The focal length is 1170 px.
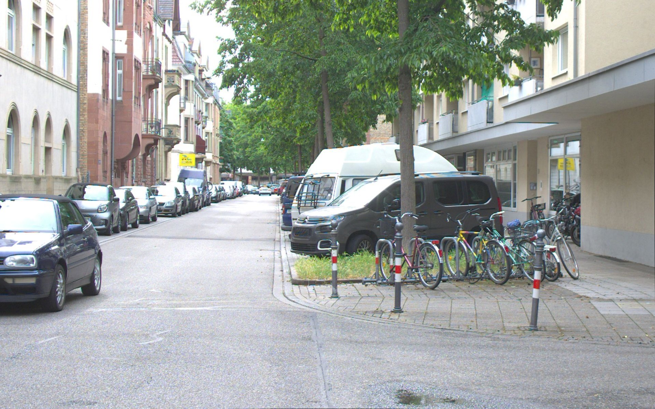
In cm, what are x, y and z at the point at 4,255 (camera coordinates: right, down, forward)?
(-373, 63, 1358)

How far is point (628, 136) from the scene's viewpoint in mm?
23427

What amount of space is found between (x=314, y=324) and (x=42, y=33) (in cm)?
2874

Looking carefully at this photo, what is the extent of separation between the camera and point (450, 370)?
364 inches

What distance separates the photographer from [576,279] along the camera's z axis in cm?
1819

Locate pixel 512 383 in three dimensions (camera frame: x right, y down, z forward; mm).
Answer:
(1397, 1355, 8705)

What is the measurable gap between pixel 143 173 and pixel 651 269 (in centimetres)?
4804

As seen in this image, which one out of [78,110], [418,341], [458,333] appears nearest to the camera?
[418,341]

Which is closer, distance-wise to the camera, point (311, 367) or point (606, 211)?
point (311, 367)

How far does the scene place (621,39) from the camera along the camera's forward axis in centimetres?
3063

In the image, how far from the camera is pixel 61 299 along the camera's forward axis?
13.9 metres

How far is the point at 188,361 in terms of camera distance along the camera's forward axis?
946 centimetres

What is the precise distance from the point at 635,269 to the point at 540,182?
17744 millimetres

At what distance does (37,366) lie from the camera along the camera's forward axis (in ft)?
30.6

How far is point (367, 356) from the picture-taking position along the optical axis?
999cm

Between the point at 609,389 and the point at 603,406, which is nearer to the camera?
the point at 603,406

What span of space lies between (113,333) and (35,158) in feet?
90.0

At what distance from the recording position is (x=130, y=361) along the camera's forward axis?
9.46 m

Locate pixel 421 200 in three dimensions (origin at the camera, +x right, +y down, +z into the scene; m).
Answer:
(1.69, 0.00, 20.65)

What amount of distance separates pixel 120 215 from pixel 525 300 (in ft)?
71.0

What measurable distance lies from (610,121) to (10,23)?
18310mm

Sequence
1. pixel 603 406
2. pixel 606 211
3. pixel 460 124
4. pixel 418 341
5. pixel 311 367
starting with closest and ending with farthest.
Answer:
pixel 603 406
pixel 311 367
pixel 418 341
pixel 606 211
pixel 460 124
